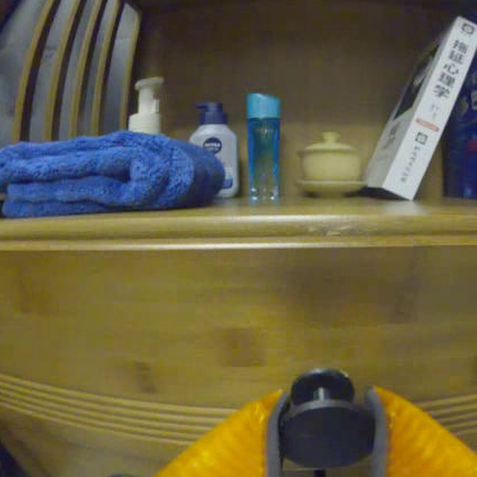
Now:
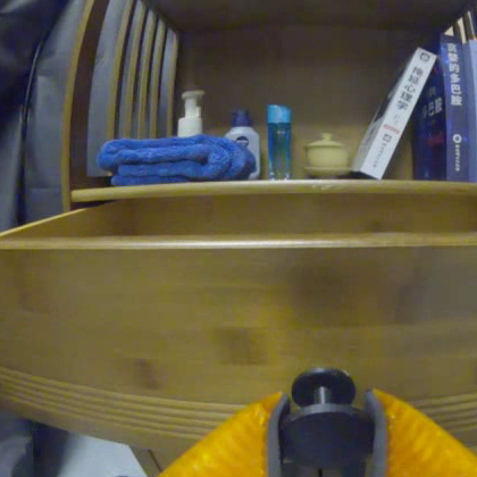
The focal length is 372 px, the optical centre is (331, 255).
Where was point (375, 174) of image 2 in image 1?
[403, 190]
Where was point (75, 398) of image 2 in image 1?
moved
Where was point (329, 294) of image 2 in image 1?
moved
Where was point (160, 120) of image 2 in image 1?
[106, 119]
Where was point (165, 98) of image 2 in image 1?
[115, 90]
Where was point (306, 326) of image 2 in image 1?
moved
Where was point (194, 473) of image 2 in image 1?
on the gripper
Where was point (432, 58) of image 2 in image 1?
out of view
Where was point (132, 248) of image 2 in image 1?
moved
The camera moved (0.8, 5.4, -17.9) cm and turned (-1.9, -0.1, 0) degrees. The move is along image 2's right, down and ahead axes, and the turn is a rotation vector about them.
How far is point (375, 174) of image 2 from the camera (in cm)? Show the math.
Match in image 1: (403, 190)
Lens distortion: too large to triangulate
Depth by eye ≈ 52.5 cm
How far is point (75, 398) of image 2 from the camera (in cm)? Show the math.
Match in image 1: it moved, so can't triangulate
Depth by eye ≈ 15.7 cm
